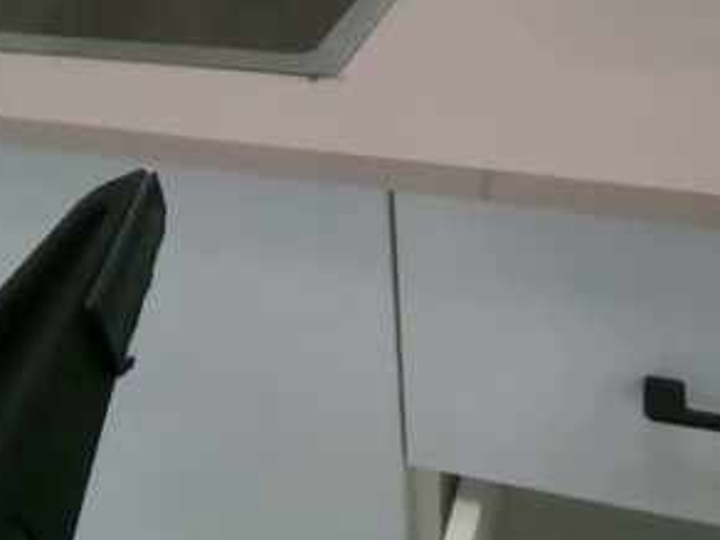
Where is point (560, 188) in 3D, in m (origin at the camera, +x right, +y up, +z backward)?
(0.088, 0.035, -0.342)

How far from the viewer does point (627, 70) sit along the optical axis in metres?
0.42

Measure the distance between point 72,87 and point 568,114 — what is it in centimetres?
26.4

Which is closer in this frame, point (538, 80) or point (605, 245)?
point (605, 245)

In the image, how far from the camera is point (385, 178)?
0.37 meters

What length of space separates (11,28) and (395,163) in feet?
2.43

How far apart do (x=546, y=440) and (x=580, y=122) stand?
0.624 ft

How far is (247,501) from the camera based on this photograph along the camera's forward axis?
1.966 ft

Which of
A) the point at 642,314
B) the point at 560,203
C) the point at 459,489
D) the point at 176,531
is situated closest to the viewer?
the point at 560,203

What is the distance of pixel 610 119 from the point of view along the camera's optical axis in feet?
1.25

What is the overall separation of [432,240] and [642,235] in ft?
0.33

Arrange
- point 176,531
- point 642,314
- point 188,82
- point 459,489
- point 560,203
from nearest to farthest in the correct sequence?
point 560,203 < point 642,314 < point 188,82 < point 459,489 < point 176,531

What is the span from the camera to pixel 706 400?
0.41 m

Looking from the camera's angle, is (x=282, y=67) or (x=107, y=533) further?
(x=107, y=533)

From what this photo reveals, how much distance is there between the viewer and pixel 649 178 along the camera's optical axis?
1.099ft

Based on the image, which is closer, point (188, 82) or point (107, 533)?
point (188, 82)

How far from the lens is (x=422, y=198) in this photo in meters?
0.39

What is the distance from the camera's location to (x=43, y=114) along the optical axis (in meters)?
0.42

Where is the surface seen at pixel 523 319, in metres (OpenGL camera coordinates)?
(0.087, -0.026, -0.415)

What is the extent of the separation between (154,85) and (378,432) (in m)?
0.24

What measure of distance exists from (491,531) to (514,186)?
13.74 inches

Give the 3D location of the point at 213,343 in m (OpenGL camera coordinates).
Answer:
(-0.088, -0.046, -0.502)

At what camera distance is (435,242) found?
402 mm
